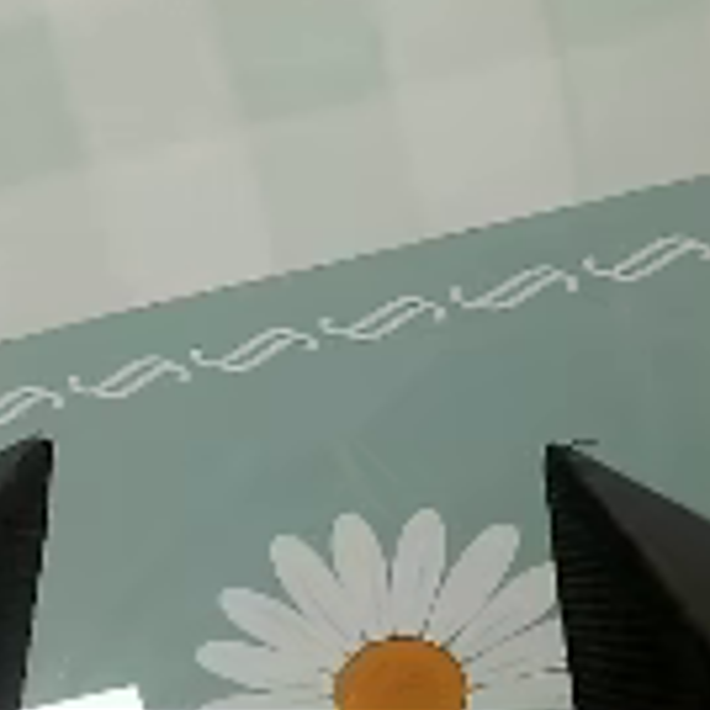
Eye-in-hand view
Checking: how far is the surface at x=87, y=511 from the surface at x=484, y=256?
13.0 cm

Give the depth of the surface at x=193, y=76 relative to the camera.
31.1 cm

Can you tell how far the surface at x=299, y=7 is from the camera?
30.6 cm

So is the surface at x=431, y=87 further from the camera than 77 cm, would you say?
No

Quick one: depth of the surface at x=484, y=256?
32.9 cm

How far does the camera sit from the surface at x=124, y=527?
35.5 cm

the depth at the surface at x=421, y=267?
33.0 cm

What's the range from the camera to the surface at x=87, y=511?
35.3 cm

